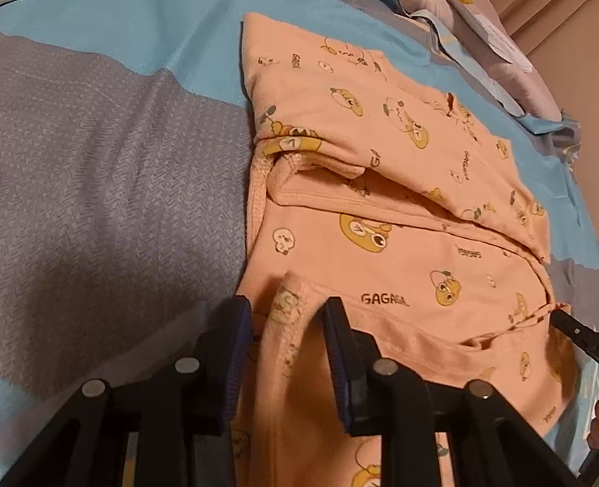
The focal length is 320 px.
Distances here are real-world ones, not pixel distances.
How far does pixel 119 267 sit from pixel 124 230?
15mm

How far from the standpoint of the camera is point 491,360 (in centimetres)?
16.7

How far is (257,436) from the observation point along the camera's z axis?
0.091 m

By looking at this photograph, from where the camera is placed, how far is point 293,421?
3.95 inches

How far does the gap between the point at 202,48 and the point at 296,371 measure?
18.8cm

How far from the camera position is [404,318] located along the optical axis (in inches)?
6.20

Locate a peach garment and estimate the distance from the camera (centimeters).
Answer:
(395, 219), 18.4 centimeters

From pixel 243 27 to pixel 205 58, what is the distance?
52 millimetres

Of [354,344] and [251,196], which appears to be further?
[251,196]

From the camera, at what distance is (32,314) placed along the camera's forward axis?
8.1 centimetres

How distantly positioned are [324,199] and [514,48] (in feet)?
2.503

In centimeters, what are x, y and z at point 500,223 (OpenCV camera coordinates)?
(17.6, -1.6, 23.8)

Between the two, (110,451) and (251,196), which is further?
(251,196)

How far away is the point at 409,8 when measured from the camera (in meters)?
0.388

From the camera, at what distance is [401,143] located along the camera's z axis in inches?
8.03

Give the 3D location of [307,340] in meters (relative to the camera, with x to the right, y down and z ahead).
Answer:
(0.003, 0.035, 0.110)

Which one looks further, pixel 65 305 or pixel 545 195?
pixel 545 195

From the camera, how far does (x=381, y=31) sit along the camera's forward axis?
0.959 feet
